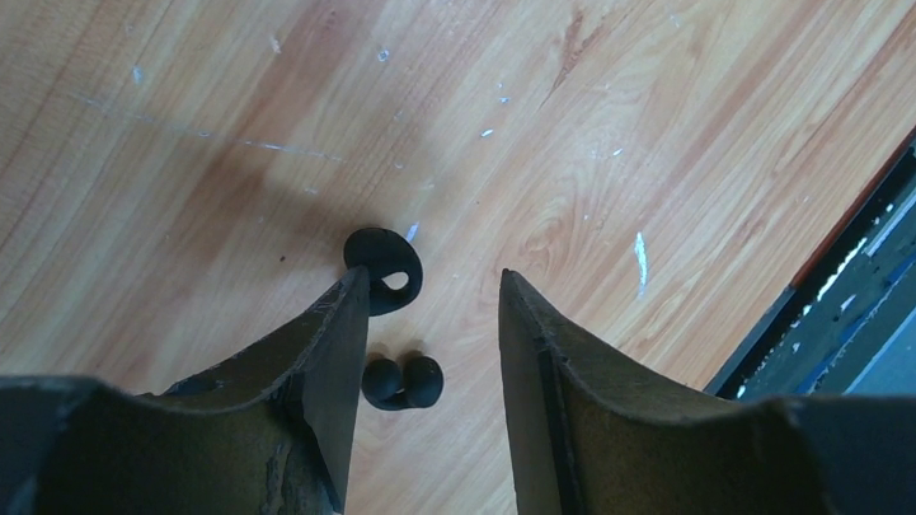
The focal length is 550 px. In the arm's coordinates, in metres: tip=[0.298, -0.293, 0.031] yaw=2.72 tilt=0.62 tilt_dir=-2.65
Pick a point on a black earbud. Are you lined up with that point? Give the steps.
Black earbud: pixel (407, 388)
Going straight down, the gripper lands at: (412, 255)
Error right in the picture ≈ -0.001 m
Error up in the picture ≈ -0.049 m
Picture right, in the arm's axes = (cos(yaw), sin(yaw)) = (cos(2.72), sin(2.72)) = (-0.912, 0.409)
Picture up, in the arm's axes = (-sin(yaw), cos(yaw)) = (-0.409, -0.912)
Move = error right × picture right + error up × picture up = -0.001 × (-0.912, 0.409) + (-0.049) × (-0.409, -0.912) = (0.021, 0.044) m
New position = tip + move = (0.298, -0.293) + (0.021, 0.044) = (0.319, -0.249) m
Distance to move = √(0.021² + 0.044²) = 0.049 m
Lined up (within 0.02 m)? 0.049 ≥ 0.02, so no
